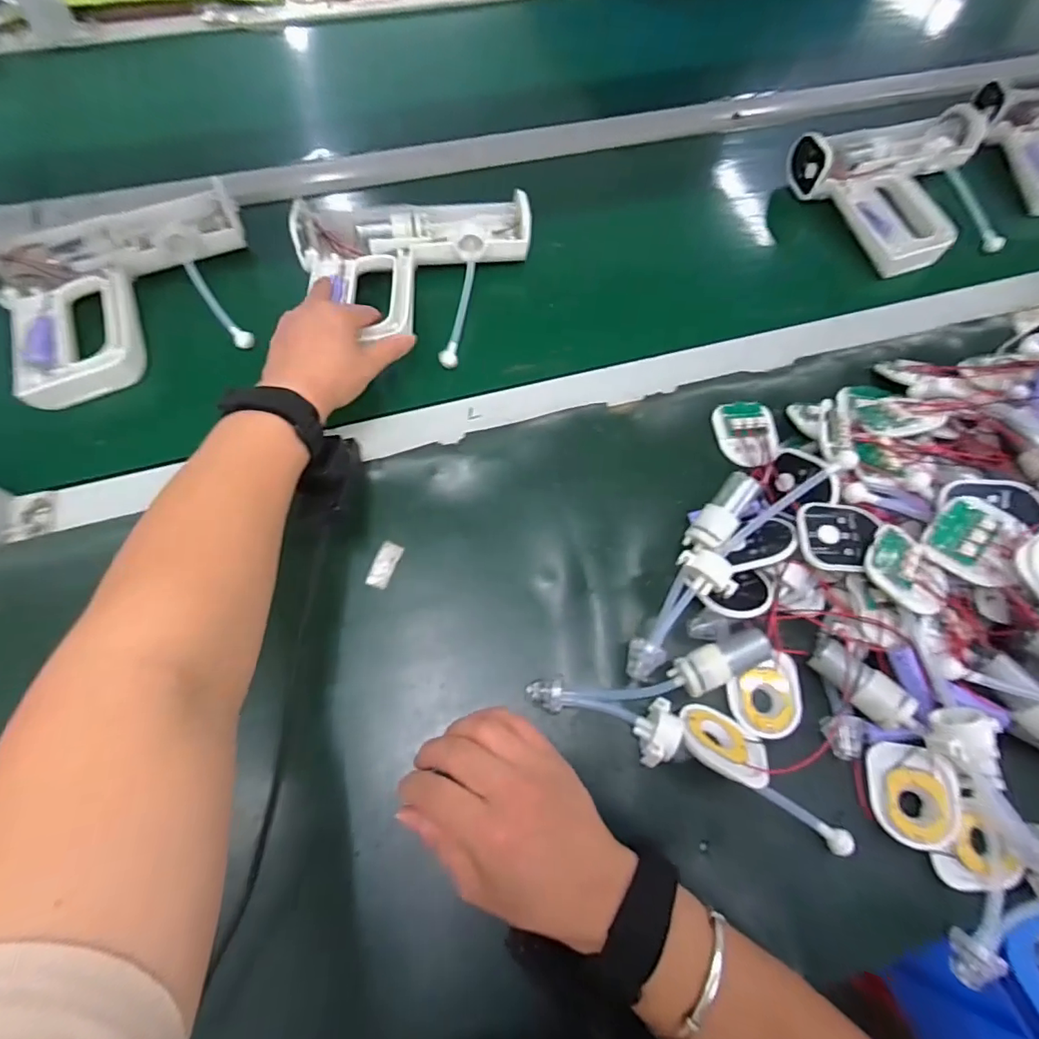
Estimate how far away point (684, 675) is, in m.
0.33
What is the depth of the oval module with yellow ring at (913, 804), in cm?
33.1
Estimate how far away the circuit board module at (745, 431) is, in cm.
43.6
